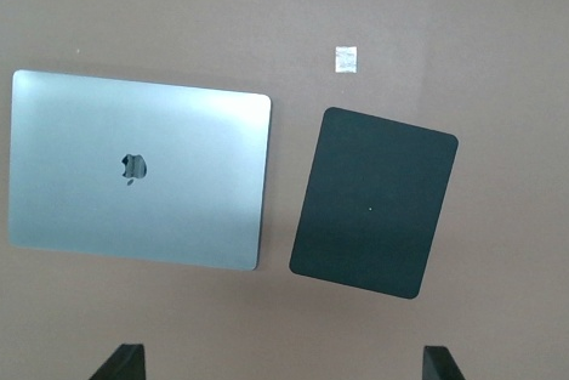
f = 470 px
Input: How far above or below the gripper's pointing line is the silver laptop in the wrist camera image (centimetres)?
Output: 3.8 up
Input: teleop check: sideways distance from claw to the silver laptop (centimetres)?
Output: 20.0 to the left
Input: fingertips to the silver laptop, forward component along the tool axis only (centimetres)? Leave out the unit.
Output: 38.7
